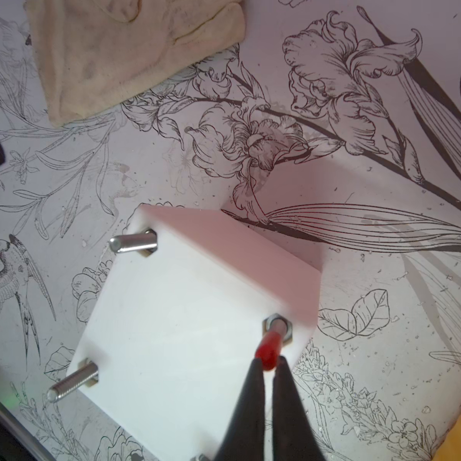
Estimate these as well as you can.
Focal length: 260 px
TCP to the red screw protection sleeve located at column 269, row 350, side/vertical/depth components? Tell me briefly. 0.1 centimeters to the right, 0.5 centimeters up and 0.6 centimeters forward.
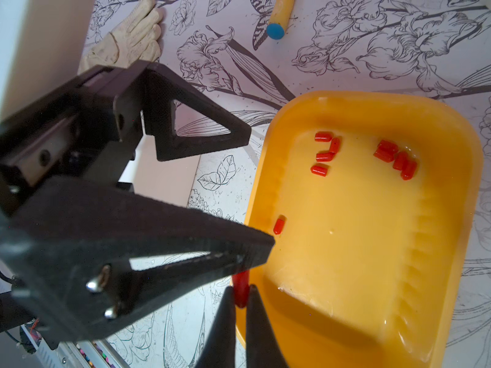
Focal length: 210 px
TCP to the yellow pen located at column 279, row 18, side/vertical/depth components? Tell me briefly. 5.0 centimeters to the right, 14.3 centimeters up and 26.6 centimeters forward.
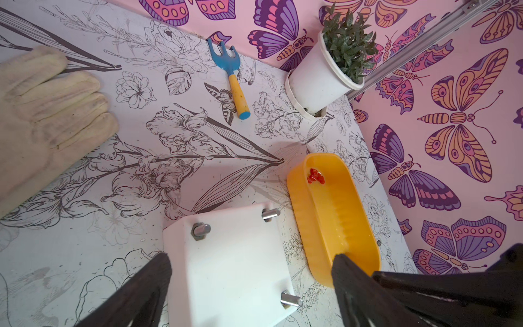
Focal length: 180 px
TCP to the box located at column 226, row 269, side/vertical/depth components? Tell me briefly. 2.4 centimeters to the left, 7.0 centimeters down and 4.5 centimeters forward.
